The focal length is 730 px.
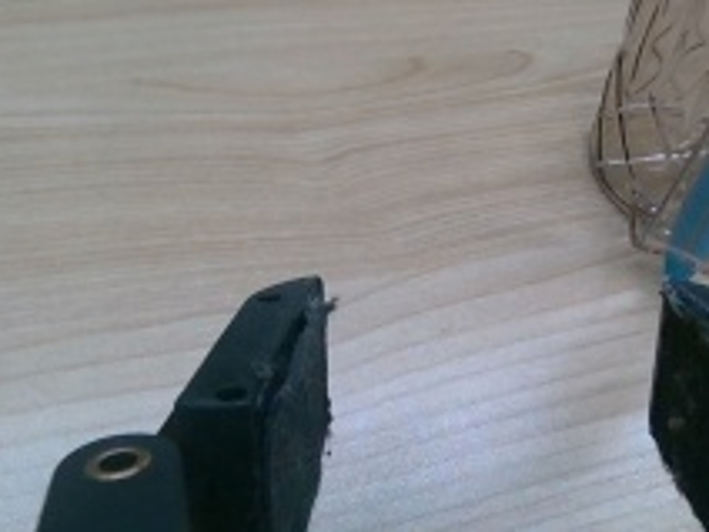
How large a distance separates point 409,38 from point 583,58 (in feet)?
0.220

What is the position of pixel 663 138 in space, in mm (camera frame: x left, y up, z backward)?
(-84, 34, -191)

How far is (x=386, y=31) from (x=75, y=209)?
13.2 centimetres

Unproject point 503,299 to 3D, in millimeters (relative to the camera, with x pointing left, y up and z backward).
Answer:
(-41, -9, -196)

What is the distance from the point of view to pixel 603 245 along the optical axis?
21.1cm

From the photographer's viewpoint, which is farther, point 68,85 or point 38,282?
point 68,85

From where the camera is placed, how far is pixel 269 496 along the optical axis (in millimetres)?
75

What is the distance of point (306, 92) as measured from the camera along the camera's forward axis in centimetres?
24.8

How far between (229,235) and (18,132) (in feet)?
0.245

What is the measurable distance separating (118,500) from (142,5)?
0.244 metres

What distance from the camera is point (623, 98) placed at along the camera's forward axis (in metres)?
0.204

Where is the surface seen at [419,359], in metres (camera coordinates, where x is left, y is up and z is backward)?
(-0.017, -0.024, -0.182)

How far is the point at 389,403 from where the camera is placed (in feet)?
0.568

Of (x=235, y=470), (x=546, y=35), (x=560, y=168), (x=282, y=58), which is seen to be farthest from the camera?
(x=546, y=35)

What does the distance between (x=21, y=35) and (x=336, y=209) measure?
0.129 meters

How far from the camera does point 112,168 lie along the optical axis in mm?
218

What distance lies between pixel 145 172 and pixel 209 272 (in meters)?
0.043

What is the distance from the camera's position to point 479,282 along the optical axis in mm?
199

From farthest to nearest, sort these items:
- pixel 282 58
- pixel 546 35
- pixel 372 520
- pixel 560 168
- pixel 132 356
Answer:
1. pixel 546 35
2. pixel 282 58
3. pixel 560 168
4. pixel 132 356
5. pixel 372 520

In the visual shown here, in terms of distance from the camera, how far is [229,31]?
0.872 feet

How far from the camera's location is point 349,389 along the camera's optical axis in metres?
0.175

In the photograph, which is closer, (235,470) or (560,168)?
(235,470)

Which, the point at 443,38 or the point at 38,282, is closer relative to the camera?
the point at 38,282
